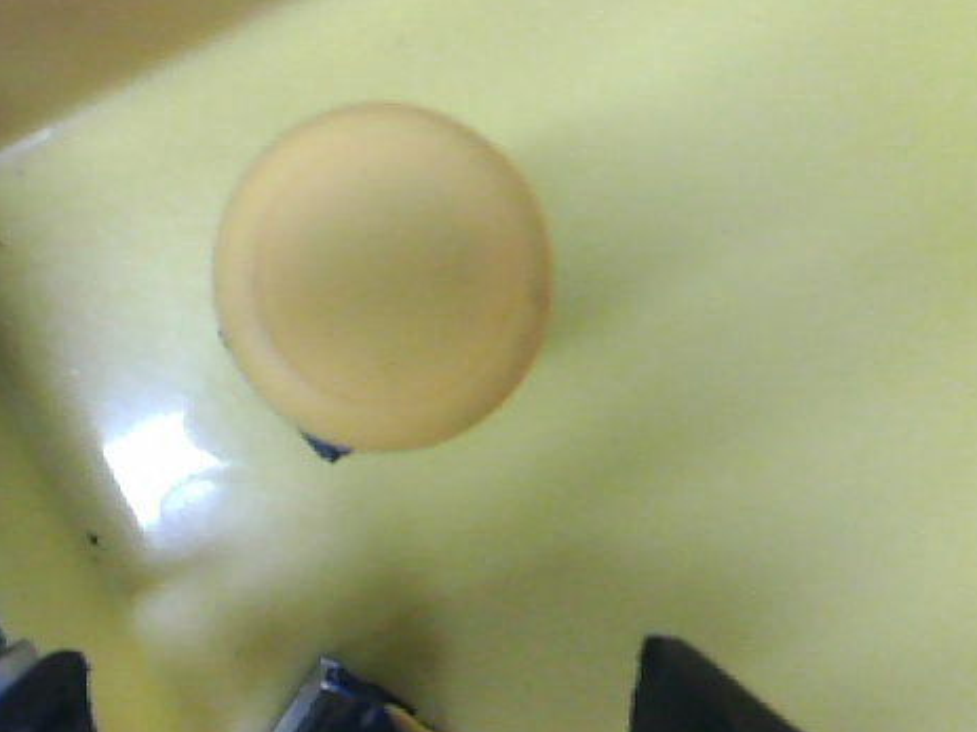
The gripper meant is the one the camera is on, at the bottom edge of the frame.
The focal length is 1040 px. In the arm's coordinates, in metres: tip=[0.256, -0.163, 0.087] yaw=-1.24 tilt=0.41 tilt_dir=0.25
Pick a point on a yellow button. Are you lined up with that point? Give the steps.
Yellow button: at (382, 254)
Where the gripper would land: (371, 633)
Gap right in the image ≈ 0.000 m
Gap up in the image ≈ 0.054 m
Image right, in the arm's axes = (cos(yaw), sin(yaw)) = (cos(-1.24), sin(-1.24)) = (0.325, -0.946)
Image up, in the arm's axes = (-sin(yaw), cos(yaw)) = (0.946, 0.325)
Move = gap right × image right + gap up × image up = 0.000 × (0.325, -0.946) + 0.054 × (0.946, 0.325) = (0.051, 0.018) m
Goal = tip + move = (0.256, -0.163) + (0.051, 0.018) = (0.307, -0.145) m
Distance to move = √(0.051² + 0.018²) = 0.054 m
Lined up (within 0.02 m)? 0.054 ≥ 0.02, so no
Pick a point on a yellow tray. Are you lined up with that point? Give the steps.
Yellow tray: at (762, 454)
Where the gripper would land: (371, 633)
Gap right in the image ≈ 0.076 m
Gap up in the image ≈ 0.032 m
Image right, in the arm's axes = (cos(yaw), sin(yaw)) = (cos(-1.24), sin(-1.24)) = (0.325, -0.946)
Image up, in the arm's axes = (-sin(yaw), cos(yaw)) = (0.946, 0.325)
Move = gap right × image right + gap up × image up = 0.076 × (0.325, -0.946) + 0.032 × (0.946, 0.325) = (0.055, -0.061) m
Goal = tip + move = (0.256, -0.163) + (0.055, -0.061) = (0.311, -0.224) m
Distance to move = √(0.055² + (-0.061)²) = 0.082 m
Lined up (within 0.02 m)? 0.082 ≥ 0.02, so no
